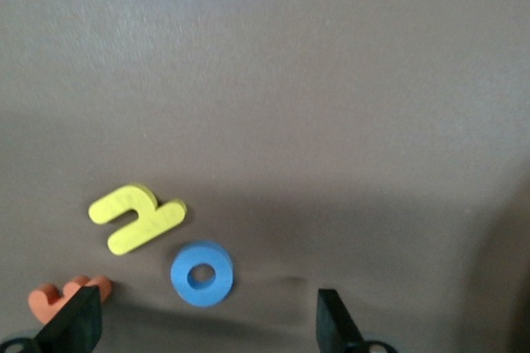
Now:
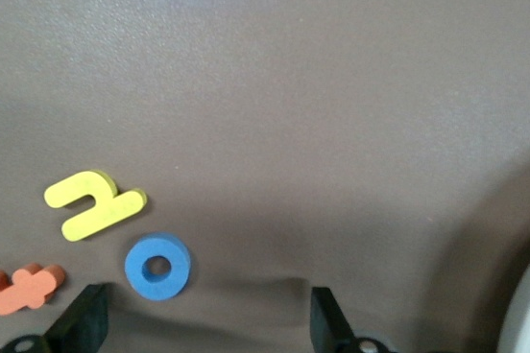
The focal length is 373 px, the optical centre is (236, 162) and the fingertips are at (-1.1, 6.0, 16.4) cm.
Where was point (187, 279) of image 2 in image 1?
[231, 285]
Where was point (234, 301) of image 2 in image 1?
[277, 303]
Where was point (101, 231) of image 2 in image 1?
[145, 243]
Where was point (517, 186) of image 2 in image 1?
out of view
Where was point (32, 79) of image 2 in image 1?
[68, 100]
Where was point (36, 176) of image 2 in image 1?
[79, 194]
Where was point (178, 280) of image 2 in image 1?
[223, 286]
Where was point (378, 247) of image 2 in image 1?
[416, 242]
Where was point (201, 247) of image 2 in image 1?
[242, 252]
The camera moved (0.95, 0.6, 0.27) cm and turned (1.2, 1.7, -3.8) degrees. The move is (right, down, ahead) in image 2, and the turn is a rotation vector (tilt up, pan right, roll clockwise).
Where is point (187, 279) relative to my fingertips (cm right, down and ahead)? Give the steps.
In image 1: (231, 285)
Lens distortion: small
With the camera's turn undone = (231, 285) rotated by (-1.2, -1.7, 3.8) degrees = (211, 293)
Shift in x = 211 - 187 = 24 px
Pixels from centre = 211 - 236 = -25 px
Depth = (focal length * move right - pixels from centre * move ahead) / shift = (373 * 0.95 - (-25) * 0.27) / 24 = (354.35 - (-6.75)) / 24 = 361.1 / 24 = 15.0 cm
Right of the camera = (x - centre x) * depth / focal length = (187 - 236) * 15.0 / 373 = -2.0 cm
Down from the camera = (y - centre y) * depth / focal length = (279 - 162) * 15.0 / 373 = 4.7 cm
Offset = (right, down, depth) - fingertips = (-2.0, 4.7, 15.0) - (-1.1, 6.0, 16.4) = (-0.9, -1.3, -1.4) cm
Between the fingers? maybe
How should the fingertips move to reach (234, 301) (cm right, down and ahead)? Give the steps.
In image 1: (277, 303)
Lens distortion: small
With the camera's turn undone = (277, 303) rotated by (-1.2, -1.7, 3.8) degrees = (256, 314)
Shift in x = 256 - 234 = 22 px
Pixels from centre = 256 - 236 = 20 px
Depth = (focal length * move right - pixels from centre * move ahead) / shift = (373 * 0.95 - 20 * 0.27) / 22 = (354.35 - 5.4) / 22 = 348.95 / 22 = 15.9 cm
Right of the camera = (x - centre x) * depth / focal length = (234 - 236) * 15.9 / 373 = -0.1 cm
Down from the camera = (y - centre y) * depth / focal length = (301 - 162) * 15.9 / 373 = 5.9 cm
Offset = (right, down, depth) - fingertips = (-0.1, 5.9, 15.9) - (-1.1, 6.0, 16.4) = (1.0, -0.1, -0.5) cm
Between the fingers? yes
